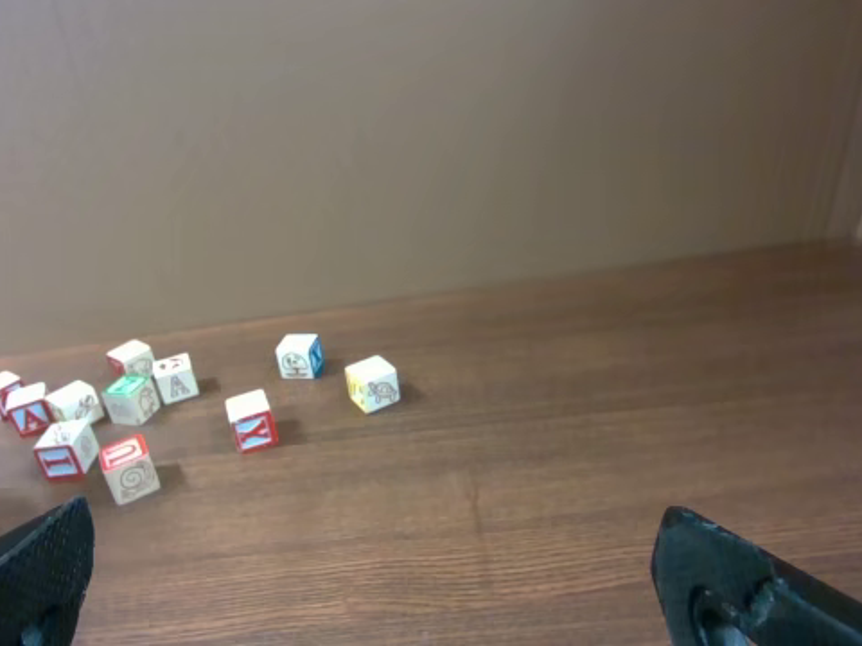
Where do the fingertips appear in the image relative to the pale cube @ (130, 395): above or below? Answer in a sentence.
In the image, the fingertips are below the pale cube @ (130, 395).

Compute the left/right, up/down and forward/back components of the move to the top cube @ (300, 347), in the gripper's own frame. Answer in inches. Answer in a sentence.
The TCP reaches the top cube @ (300, 347) after a tool-frame translation of 2.6 in left, 6.3 in down and 14.9 in forward.

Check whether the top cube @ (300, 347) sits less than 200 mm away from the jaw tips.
Nope.

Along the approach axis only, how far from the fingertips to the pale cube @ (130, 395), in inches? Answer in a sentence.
Along where the gripper points, the separation between its tips and the pale cube @ (130, 395) is 13.1 in.

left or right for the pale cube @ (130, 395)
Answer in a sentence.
The pale cube @ (130, 395) is positioned to the gripper's left.

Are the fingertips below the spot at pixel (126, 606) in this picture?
Nope.

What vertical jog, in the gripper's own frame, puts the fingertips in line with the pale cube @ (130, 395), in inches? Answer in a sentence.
The up/down move of the end effector in its own frame that lines it up with the pale cube @ (130, 395) is 7.1 in down.

